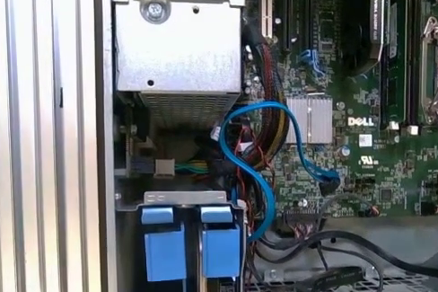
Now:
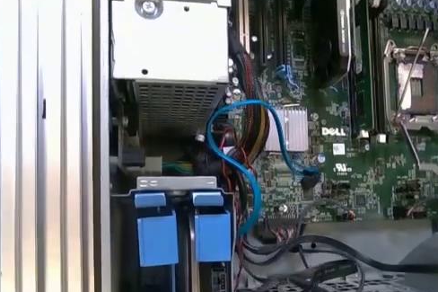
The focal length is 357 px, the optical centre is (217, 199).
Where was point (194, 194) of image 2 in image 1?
[202, 209]
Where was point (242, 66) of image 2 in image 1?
[261, 57]
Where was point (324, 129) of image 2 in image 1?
[350, 119]
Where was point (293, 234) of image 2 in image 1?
[313, 229]
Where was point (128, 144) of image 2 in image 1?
[139, 148]
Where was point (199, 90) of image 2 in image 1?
[210, 98]
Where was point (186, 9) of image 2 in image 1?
[195, 11]
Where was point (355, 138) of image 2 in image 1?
[384, 129]
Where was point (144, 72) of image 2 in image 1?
[150, 83]
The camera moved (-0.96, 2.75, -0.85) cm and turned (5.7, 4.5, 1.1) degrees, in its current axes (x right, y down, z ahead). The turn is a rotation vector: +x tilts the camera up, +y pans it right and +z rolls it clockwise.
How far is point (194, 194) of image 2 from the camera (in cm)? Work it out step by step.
Same point in image 1: (202, 209)
Lens distortion: small
With the camera's turn undone = (202, 209) rotated by (-5.7, -4.5, -1.1) degrees = (174, 246)
Disparity in y = 246 - 194 = 52 px
Pixels from centre = 246 - 199 = 47 px
Depth = (focal length * move down - pixels from centre * move ahead) / disparity = (357 * 2.75 - 47 * (-0.85)) / 52 = (981.75 - (-39.95)) / 52 = 1021.7 / 52 = 19.6 cm
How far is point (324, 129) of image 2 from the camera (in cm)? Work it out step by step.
Same point in image 1: (350, 119)
Lens distortion: small
With the camera's turn undone = (350, 119) rotated by (-5.7, -4.5, -1.1) degrees = (316, 155)
Disparity in y = 155 - 129 = 26 px
Pixels from centre = 155 - 199 = -44 px
Depth = (focal length * move down - pixels from centre * move ahead) / disparity = (357 * 2.75 - (-44) * (-0.85)) / 26 = (981.75 - 37.4) / 26 = 944.35 / 26 = 36.3 cm
